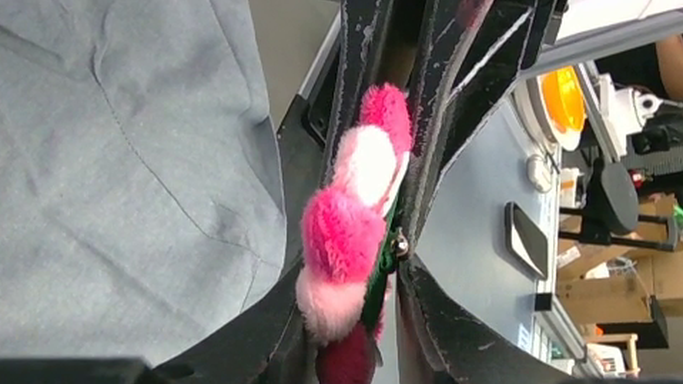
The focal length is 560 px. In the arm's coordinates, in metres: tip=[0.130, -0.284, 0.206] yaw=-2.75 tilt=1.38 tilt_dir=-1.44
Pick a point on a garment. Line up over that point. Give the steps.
Garment: at (87, 194)
Where the gripper would land: (37, 325)
Gap right in the image ≈ 0.011 m
Gap up in the image ≈ 0.069 m
Image right, in the arm's axes = (cos(yaw), sin(yaw)) = (cos(-2.75), sin(-2.75)) = (-0.924, -0.382)
Image up, in the arm's axes = (-sin(yaw), cos(yaw)) = (0.382, -0.924)
Move = gap right × image right + gap up × image up = 0.011 × (-0.924, -0.382) + 0.069 × (0.382, -0.924) = (0.016, -0.068) m
Goal = tip + move = (0.130, -0.284) + (0.016, -0.068) = (0.146, -0.352) m
Length of the move = √(0.016² + (-0.068)²) = 0.070 m
Already lined up (within 0.02 m)? 0.070 ≥ 0.02, so no
